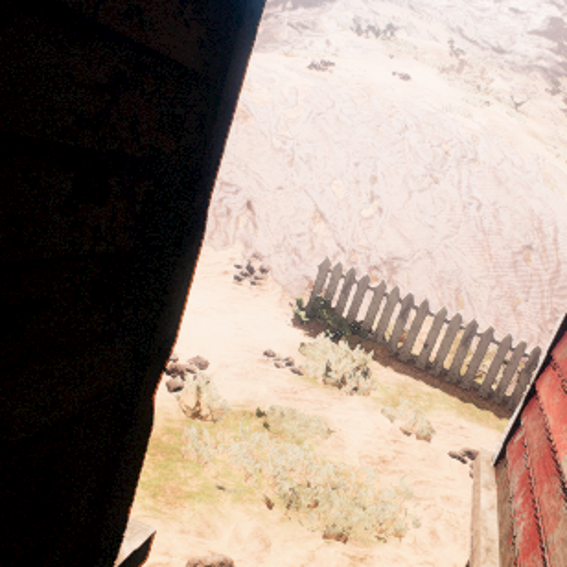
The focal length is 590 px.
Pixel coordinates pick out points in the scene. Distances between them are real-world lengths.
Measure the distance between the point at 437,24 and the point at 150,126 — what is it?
3227cm

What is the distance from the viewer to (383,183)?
41.4 ft

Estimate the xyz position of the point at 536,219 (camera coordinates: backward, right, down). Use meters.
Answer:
(-12.74, 5.69, -1.41)

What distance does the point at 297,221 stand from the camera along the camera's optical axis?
11234 millimetres

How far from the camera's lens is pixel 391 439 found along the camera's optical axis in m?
5.93

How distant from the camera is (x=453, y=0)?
3393cm

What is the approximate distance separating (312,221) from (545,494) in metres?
9.31

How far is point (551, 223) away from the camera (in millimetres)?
12791

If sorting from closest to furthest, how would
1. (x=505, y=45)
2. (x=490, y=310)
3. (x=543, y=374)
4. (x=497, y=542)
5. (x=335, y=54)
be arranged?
1. (x=497, y=542)
2. (x=543, y=374)
3. (x=490, y=310)
4. (x=335, y=54)
5. (x=505, y=45)

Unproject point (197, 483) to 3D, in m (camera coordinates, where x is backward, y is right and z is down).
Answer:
(-4.25, -0.60, 1.46)

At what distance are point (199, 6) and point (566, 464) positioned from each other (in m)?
1.97

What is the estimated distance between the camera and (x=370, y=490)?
4.63 m

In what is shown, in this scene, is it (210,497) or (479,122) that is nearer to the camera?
(210,497)

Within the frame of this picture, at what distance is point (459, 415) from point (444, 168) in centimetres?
755

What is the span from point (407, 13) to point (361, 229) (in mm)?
22200

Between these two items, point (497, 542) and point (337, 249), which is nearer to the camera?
point (497, 542)

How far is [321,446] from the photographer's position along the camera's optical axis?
17.6 ft

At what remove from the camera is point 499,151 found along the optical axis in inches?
562

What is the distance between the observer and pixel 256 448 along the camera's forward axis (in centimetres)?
495

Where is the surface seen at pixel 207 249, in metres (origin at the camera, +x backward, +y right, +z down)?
(-10.25, -1.18, -0.50)

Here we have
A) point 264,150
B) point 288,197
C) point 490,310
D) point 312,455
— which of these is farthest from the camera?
point 264,150

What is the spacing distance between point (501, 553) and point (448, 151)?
12378mm

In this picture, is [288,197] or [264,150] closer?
[288,197]
